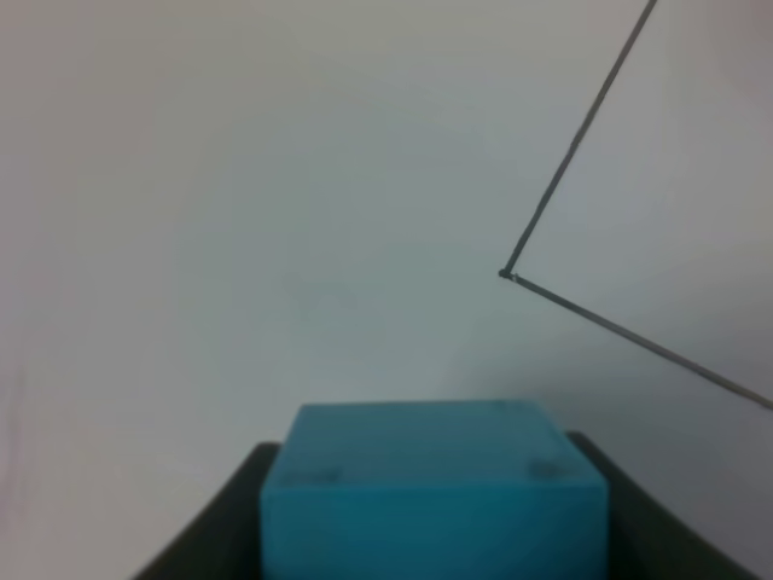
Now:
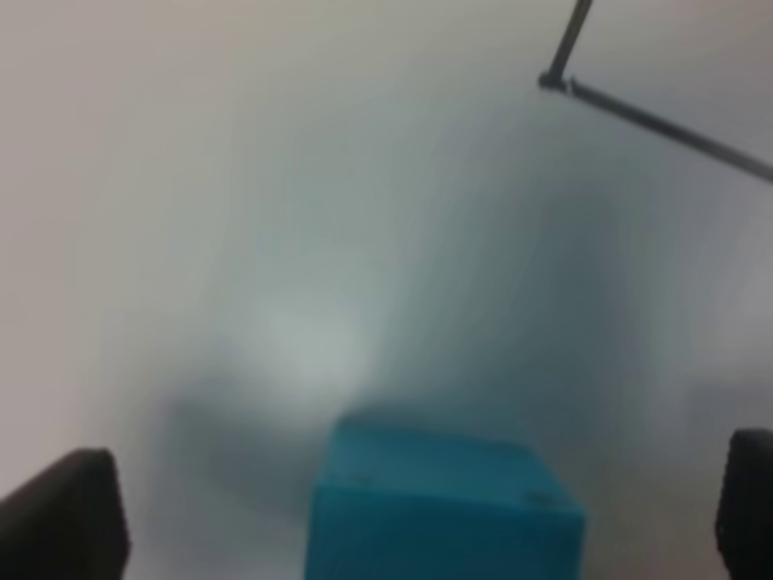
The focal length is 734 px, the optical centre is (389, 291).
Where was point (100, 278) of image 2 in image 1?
[257, 360]
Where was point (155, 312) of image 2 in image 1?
[281, 381]
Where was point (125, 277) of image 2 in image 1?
[269, 360]
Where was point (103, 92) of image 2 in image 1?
[274, 266]
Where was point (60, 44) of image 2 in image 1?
[258, 241]
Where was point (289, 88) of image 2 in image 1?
[366, 272]
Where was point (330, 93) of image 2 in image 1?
[386, 276]
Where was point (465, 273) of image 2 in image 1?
[447, 378]
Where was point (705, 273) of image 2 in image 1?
[579, 392]
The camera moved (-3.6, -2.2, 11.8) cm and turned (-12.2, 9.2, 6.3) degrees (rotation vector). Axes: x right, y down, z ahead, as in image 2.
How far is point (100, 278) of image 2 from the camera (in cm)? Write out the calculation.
Same point in image 1: (257, 360)
Lens distortion: small
Without the rotation = (257, 360) rotated by (12.2, -9.2, -6.3) degrees = (130, 224)
Parallax in y = 224 - 278 = -54 px
Pixels from centre = 224 - 291 = -67 px
Depth = (focal length * move down - pixels from centre * move ahead) / parallax = (734 * (-2.2) - (-67) * 11.8) / (-54) = (-1614.8 - (-790.6)) / (-54) = -824.2 / (-54) = 15.3 cm
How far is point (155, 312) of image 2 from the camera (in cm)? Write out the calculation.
Same point in image 1: (281, 381)
Lens distortion: small
Without the rotation = (281, 381) rotated by (12.2, -9.2, -6.3) degrees = (160, 243)
Parallax in y = 243 - 312 = -69 px
Pixels from centre = 243 - 291 = -48 px
Depth = (focal length * move down - pixels from centre * move ahead) / parallax = (734 * (-2.2) - (-48) * 11.8) / (-69) = (-1614.8 - (-566.4)) / (-69) = -1048.4 / (-69) = 15.2 cm
